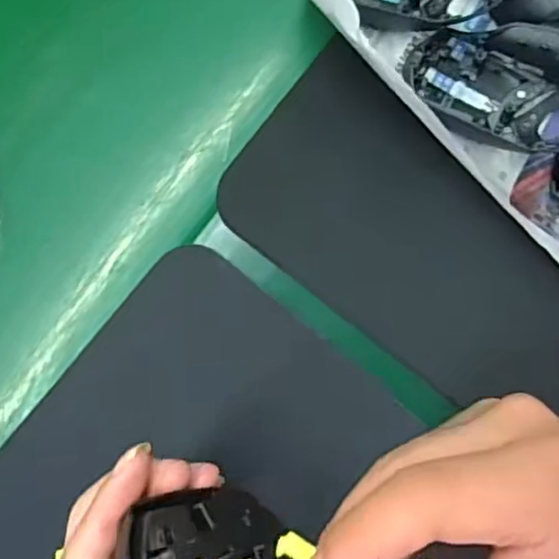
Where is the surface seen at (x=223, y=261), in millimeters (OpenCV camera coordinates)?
(-35, -14, 392)

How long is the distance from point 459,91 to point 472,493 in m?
0.28

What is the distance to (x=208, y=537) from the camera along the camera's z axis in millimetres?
244

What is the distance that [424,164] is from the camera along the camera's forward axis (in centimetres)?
37.0

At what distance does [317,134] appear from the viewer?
375 mm

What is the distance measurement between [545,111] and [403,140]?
10.1 cm

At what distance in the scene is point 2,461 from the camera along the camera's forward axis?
0.38m

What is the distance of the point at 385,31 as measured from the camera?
39.6 centimetres

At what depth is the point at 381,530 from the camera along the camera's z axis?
0.639 ft

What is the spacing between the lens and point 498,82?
395mm

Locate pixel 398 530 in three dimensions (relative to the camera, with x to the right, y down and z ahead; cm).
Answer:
(3.2, 6.7, 19.4)

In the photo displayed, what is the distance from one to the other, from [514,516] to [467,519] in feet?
0.04

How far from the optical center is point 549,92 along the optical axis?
15.33 inches

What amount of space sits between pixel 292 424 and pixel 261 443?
2.1cm

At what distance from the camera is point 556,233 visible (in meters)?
0.40

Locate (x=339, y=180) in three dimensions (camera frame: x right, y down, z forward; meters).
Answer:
(0.035, -0.060, 0.374)

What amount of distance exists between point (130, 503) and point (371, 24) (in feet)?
1.01
